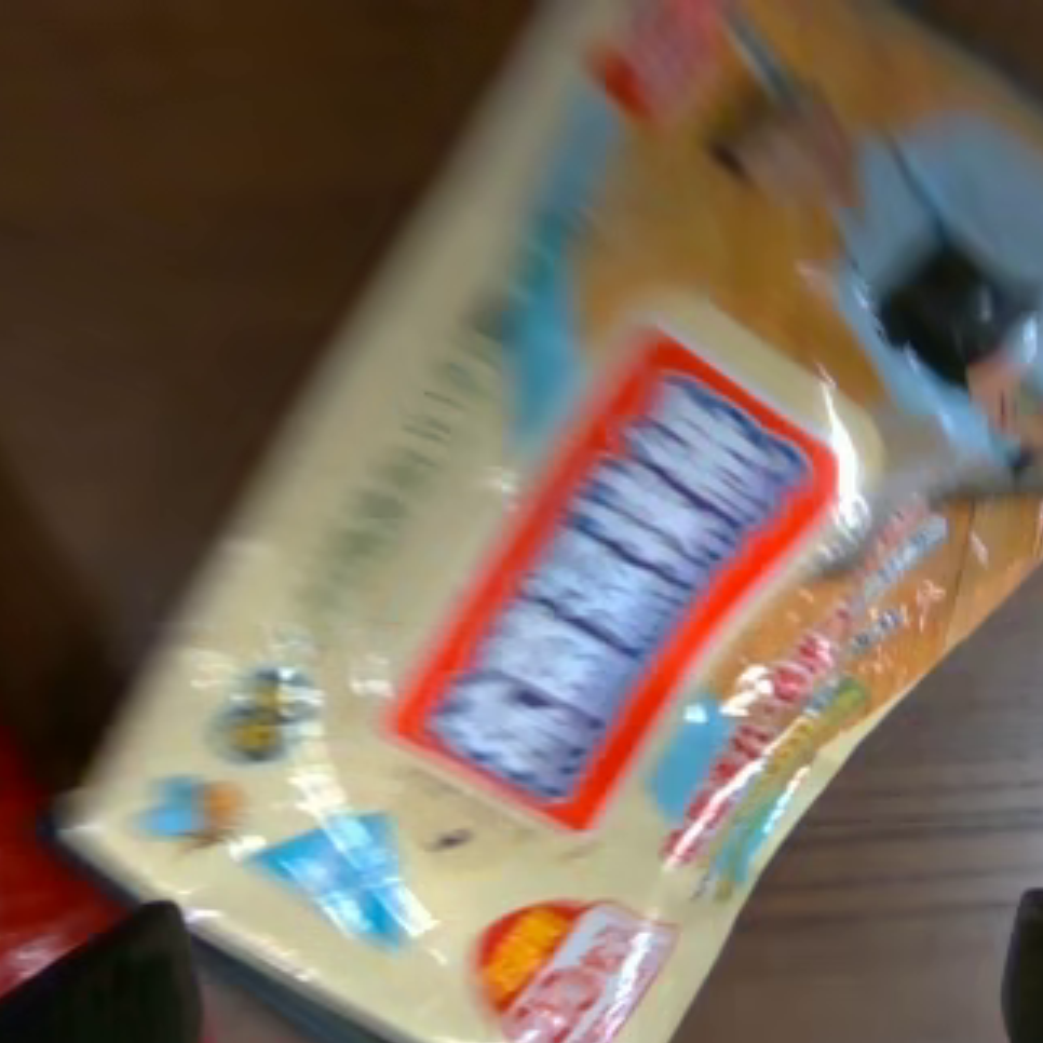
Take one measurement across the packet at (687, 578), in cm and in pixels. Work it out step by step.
True size ≈ 11.7 cm
Opposite edges: (348, 334), (879, 717)
Size in pixels = √((879 - 348)² + (717 - 334)²) = 655 px
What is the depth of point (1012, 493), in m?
0.182
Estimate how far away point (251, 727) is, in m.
0.188
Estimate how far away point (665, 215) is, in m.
0.166
